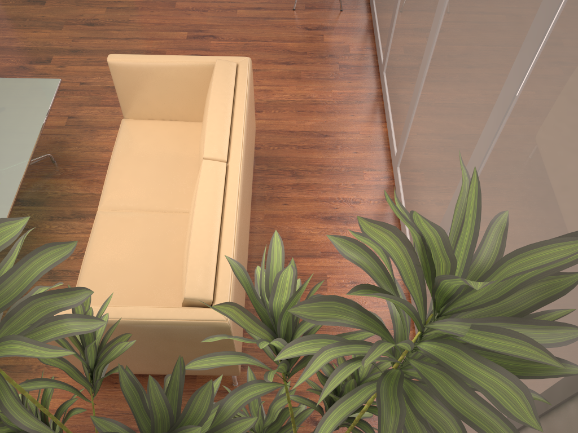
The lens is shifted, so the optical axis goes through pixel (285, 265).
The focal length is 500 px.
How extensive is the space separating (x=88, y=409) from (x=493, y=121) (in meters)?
2.38

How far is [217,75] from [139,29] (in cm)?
213

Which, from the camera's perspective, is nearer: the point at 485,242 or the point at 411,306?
the point at 411,306

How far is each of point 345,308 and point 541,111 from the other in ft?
3.15

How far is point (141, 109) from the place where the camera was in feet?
10.5

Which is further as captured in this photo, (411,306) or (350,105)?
(350,105)

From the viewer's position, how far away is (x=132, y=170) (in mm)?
2991

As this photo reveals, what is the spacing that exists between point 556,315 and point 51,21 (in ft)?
16.3

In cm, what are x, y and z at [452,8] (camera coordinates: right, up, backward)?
(79, 121, -235)

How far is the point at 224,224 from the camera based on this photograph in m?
2.33

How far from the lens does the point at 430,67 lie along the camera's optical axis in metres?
2.69

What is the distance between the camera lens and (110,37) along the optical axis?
439 centimetres

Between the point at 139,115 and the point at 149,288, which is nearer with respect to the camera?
the point at 149,288

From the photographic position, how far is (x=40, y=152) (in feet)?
11.9

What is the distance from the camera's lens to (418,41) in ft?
9.71

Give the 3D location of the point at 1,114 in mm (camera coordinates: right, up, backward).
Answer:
(-1733, 917, -3042)

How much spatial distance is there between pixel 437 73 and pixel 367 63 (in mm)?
1815

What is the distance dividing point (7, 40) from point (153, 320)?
3.67 meters

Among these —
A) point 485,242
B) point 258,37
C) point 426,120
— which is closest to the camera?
point 485,242

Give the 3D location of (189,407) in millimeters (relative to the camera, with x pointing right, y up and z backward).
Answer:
(-226, -337, -1177)

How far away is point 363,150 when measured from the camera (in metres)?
3.70

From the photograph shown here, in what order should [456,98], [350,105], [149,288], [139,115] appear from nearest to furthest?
[456,98], [149,288], [139,115], [350,105]

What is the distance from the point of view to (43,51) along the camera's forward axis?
427 cm
